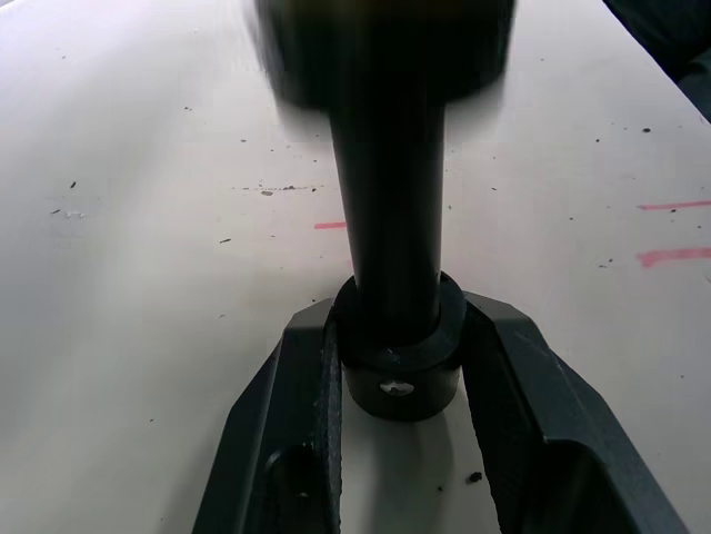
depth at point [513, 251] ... 5 in.
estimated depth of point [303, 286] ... 5 in.
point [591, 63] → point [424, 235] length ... 7 in.
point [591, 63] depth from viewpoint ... 7 in.
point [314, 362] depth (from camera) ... 3 in.
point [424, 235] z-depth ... 3 in.
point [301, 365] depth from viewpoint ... 3 in.
